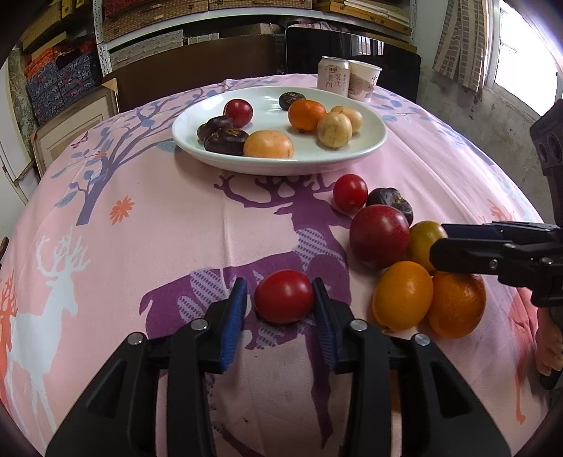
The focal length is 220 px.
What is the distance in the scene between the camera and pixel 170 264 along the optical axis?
0.14 meters

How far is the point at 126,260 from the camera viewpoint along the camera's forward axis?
0.14 meters

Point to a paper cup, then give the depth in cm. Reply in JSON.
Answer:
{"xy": [364, 79], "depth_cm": 32.9}

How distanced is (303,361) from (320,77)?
452 millimetres

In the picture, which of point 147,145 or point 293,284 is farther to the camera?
point 147,145

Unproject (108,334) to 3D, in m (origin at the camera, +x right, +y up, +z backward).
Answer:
(-0.116, -0.070, -0.101)

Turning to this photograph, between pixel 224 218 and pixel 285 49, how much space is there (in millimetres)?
1121

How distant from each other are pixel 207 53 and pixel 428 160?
1.08 metres

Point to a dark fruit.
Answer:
(390,203)

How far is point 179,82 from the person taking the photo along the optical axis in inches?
31.36

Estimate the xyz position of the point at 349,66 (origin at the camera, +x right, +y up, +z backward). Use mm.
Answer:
(139, 325, -316)

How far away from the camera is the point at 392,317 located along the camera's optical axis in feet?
0.31

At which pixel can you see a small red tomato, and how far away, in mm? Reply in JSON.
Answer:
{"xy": [284, 296], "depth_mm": 102}

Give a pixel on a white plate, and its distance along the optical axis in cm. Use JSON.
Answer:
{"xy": [282, 164], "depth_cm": 15.3}

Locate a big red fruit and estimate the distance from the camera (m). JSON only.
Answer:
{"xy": [380, 235], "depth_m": 0.116}

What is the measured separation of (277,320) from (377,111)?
15.45 inches

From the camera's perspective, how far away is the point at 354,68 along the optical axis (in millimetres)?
319

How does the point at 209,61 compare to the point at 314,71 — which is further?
the point at 314,71

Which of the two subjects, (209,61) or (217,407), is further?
(209,61)

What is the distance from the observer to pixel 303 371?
98mm

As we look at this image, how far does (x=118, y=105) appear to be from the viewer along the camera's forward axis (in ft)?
2.31

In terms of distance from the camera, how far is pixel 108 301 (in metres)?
0.12

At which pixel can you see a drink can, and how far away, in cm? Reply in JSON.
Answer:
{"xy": [332, 75], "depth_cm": 32.3}
